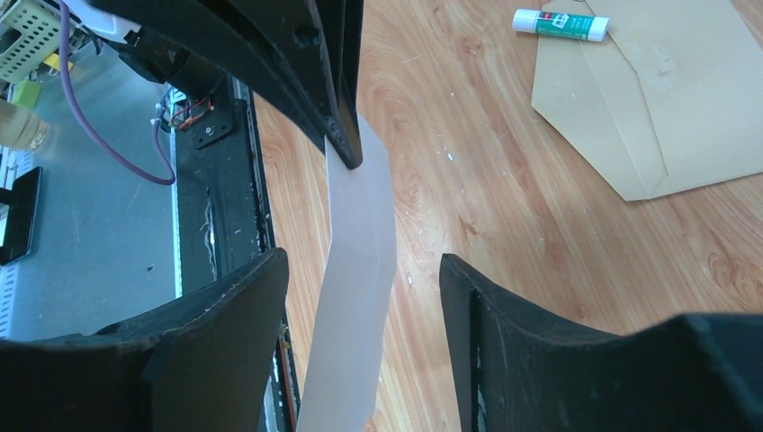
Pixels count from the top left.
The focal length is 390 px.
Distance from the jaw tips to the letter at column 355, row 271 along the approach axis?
1.1cm.

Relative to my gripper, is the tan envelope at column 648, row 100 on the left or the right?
The answer is right.

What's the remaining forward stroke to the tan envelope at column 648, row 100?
About 19.6cm along the axis.

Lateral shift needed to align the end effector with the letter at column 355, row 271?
Roughly 0.4cm to the left for the letter at column 355, row 271.

